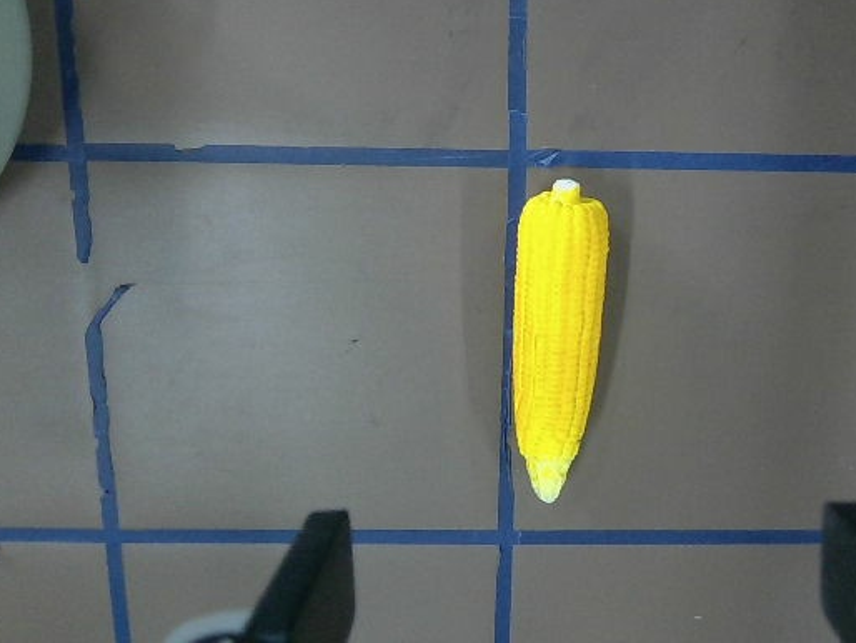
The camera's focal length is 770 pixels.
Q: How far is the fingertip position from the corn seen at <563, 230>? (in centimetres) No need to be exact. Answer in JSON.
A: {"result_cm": 25}
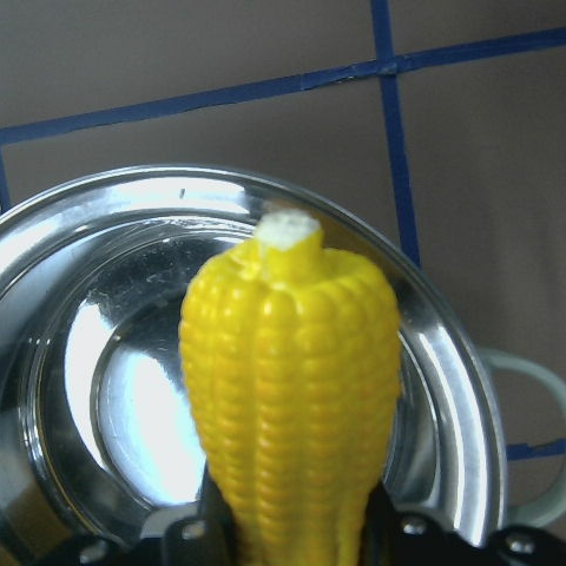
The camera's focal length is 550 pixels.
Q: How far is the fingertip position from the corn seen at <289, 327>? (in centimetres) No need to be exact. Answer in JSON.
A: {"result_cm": 8}
